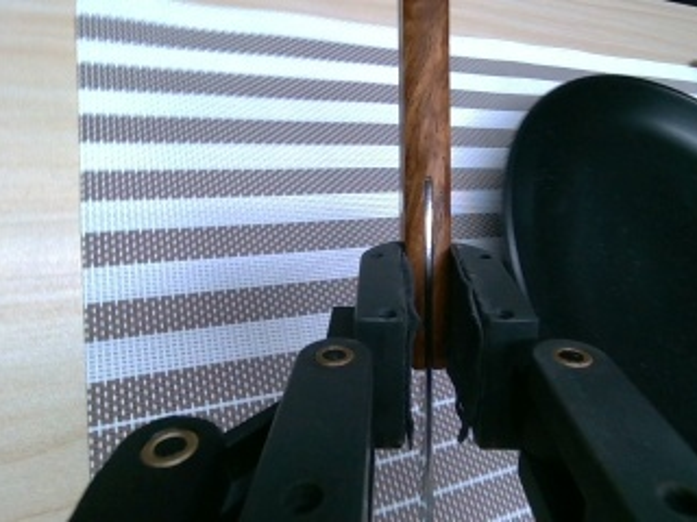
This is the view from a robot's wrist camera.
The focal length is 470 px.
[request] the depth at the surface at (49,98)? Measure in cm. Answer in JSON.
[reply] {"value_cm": 16.2}
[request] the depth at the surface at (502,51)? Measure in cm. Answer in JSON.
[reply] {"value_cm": 24.5}
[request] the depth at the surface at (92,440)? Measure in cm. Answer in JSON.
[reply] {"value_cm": 12.5}
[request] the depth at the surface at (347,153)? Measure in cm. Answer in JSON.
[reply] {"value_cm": 18.6}
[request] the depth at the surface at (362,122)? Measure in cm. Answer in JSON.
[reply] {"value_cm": 19.5}
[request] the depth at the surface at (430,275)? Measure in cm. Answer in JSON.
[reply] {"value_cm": 9.8}
